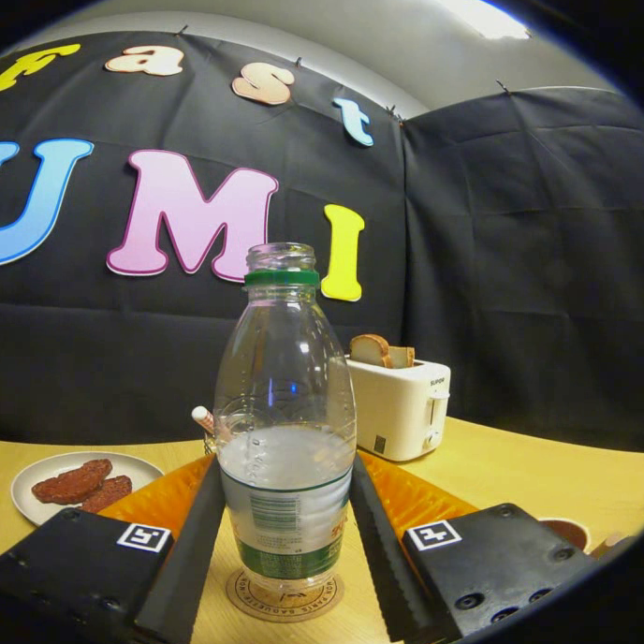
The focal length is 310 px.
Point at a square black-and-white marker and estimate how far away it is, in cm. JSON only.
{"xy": [431, 535], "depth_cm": 6.1}
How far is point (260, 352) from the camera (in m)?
0.108
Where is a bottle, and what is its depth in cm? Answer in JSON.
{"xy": [282, 442], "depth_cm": 10.2}
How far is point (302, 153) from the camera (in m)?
0.692
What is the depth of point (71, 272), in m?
0.389
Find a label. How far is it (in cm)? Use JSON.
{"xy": [286, 521], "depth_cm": 10.1}
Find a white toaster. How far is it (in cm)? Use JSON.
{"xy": [402, 395], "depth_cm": 39.3}
